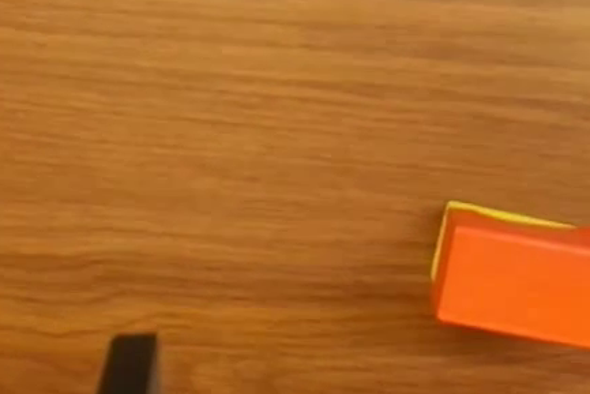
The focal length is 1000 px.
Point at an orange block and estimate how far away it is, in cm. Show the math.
Position in the image: (547, 282)
Edges: (540, 340), (558, 226)
Size in the image = √((558 − 540)² + (340 − 226)²) = 115 px
Actual size ≈ 3.8 cm
Distance from the camera = focal length × actual size ÷ size in the image = 1000 × 3.8 ÷ 115 = 33.0 cm
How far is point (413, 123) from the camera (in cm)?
37.3
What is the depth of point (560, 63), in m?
0.364
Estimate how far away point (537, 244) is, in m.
0.318
